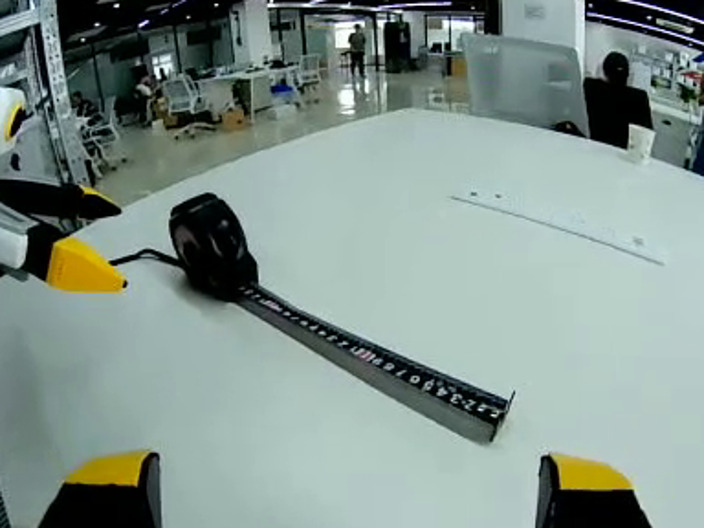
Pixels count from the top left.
> Is point (165, 105) at less than 2400 mm from the camera? Reply YES or NO.
NO
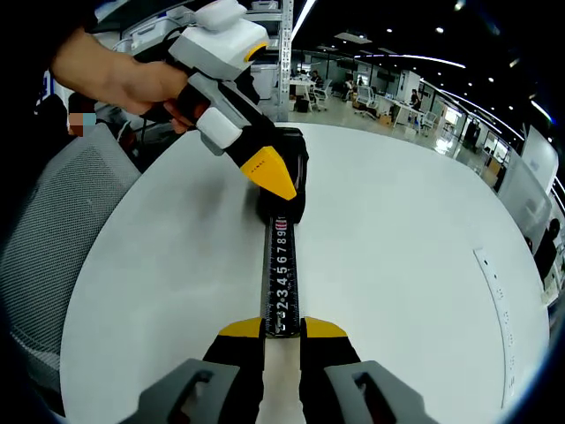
> Is point (162, 268) at less than 300 mm from the camera? Reply YES or NO.
YES
